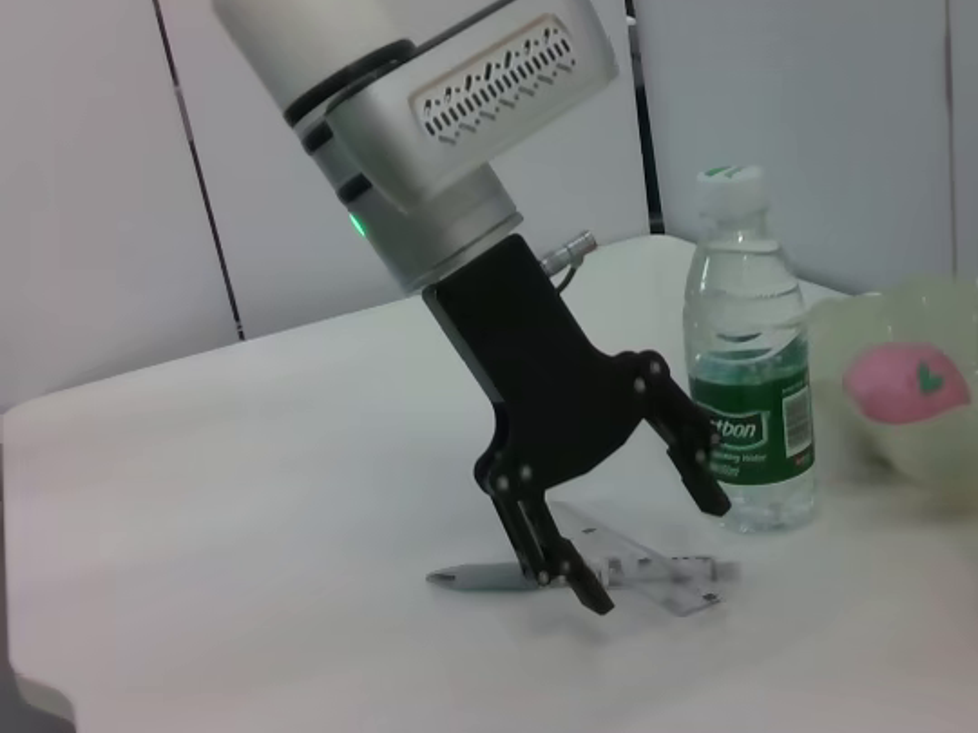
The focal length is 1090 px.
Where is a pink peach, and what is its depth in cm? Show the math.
Pixel: (899, 384)
Opposite edges: (855, 400), (956, 363)
Apparent span = sqrt((956 - 855)^2 + (400 - 363)^2) = 108 px
True span ≈ 5.9 cm
Depth = focal length * true span / apparent span = 1090 * 5.9 / 108 = 59.5 cm
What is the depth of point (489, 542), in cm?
57.1
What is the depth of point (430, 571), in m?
0.55
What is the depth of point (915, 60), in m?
0.74
